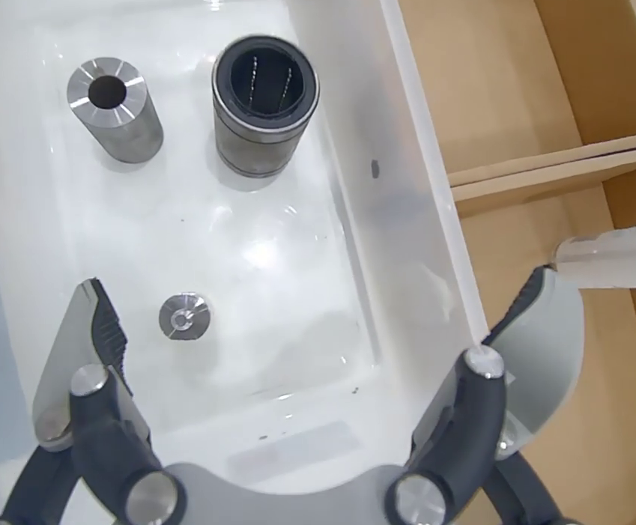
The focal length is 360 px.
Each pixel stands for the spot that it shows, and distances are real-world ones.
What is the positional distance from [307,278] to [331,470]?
125 mm

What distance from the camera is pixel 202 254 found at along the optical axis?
22.3 centimetres

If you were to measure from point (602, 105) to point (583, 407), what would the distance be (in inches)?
9.25

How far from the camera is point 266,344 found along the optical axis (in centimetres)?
22.8

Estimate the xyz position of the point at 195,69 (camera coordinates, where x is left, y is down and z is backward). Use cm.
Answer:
(8.2, -12.8, -22.9)

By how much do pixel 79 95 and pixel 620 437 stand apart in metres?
0.44

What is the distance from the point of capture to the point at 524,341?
8.8cm

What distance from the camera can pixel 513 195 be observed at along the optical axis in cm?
22.5

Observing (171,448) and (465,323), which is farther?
(171,448)

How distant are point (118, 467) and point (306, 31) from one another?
26.6 cm

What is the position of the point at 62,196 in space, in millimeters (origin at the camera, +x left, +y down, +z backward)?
(155, -39, -205)

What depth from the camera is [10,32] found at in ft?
0.66

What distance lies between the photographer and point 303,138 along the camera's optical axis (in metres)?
0.24

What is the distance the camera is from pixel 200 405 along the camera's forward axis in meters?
0.22

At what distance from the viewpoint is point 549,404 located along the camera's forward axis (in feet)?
0.28

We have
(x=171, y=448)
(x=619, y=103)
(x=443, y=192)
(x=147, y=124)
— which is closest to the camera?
(x=443, y=192)

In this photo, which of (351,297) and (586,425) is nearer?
(351,297)

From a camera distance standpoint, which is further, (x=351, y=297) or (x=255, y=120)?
(x=351, y=297)

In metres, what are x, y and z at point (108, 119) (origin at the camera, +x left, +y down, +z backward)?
(0.104, -0.070, -0.167)

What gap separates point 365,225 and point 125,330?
159 mm

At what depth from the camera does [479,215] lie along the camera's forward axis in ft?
0.88

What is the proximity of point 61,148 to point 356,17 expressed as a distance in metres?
0.19

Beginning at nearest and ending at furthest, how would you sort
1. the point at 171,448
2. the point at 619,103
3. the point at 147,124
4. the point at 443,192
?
the point at 443,192, the point at 147,124, the point at 171,448, the point at 619,103
